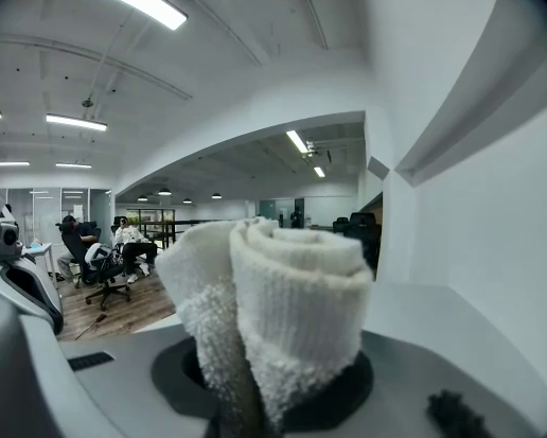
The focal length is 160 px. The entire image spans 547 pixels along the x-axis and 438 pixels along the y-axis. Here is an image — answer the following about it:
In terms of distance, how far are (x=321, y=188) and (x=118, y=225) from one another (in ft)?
19.775

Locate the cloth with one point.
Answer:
[276,310]

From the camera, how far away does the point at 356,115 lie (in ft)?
4.703

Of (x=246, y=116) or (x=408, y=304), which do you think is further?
(x=246, y=116)

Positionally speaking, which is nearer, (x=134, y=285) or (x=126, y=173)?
(x=134, y=285)

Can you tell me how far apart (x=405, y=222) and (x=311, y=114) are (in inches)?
55.95

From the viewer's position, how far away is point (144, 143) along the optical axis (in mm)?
3462

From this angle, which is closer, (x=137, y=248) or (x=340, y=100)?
(x=340, y=100)

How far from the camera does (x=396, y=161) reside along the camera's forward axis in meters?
1.053

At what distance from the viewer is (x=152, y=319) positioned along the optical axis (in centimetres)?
124.0

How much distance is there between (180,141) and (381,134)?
3.147 metres

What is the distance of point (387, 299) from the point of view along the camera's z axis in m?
0.491

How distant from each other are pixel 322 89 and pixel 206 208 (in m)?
5.323

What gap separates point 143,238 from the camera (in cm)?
272.4

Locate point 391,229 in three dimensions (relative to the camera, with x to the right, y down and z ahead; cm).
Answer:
(98.2, 7.0, 116.0)

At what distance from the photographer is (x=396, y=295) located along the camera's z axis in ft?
1.690

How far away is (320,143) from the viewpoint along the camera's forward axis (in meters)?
3.527

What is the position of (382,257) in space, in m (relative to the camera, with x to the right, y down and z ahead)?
(1.070, 0.354, 1.371)
